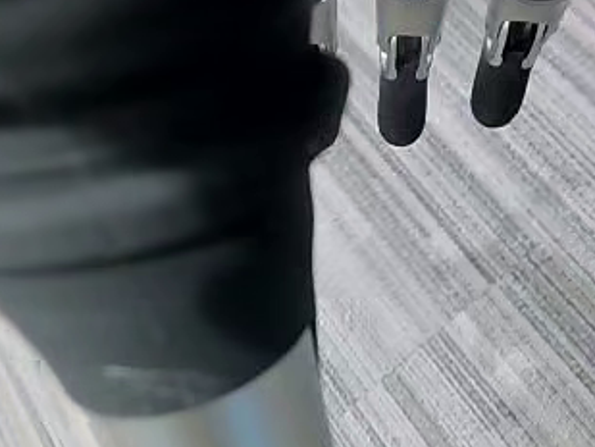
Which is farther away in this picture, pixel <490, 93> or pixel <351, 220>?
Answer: pixel <351, 220>
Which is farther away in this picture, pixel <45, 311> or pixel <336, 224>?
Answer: pixel <336, 224>
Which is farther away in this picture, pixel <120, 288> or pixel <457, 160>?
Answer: pixel <457, 160>
